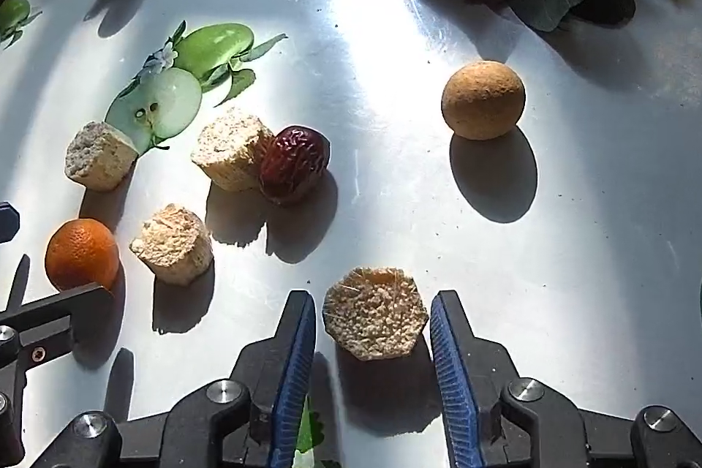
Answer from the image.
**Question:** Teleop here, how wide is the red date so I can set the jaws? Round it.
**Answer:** Approximately 2 centimeters.

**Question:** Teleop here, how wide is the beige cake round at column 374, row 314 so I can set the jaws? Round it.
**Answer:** Approximately 3 centimeters.

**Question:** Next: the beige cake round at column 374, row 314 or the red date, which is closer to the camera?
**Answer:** The beige cake round.

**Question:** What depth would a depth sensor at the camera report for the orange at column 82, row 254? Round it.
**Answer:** Approximately 14 centimeters.

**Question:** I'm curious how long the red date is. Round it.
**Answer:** Approximately 3 centimeters.

